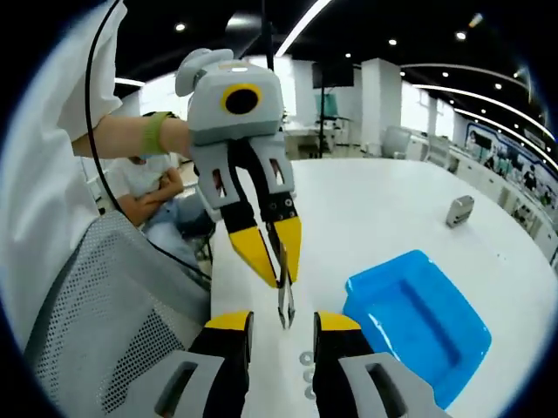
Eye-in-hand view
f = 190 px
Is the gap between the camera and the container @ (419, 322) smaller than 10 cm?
no
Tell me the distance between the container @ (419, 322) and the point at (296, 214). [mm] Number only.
198
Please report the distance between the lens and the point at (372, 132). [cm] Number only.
335.3
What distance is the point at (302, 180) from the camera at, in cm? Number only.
51.0
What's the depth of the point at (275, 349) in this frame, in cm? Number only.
15.3
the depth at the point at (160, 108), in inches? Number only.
110.1
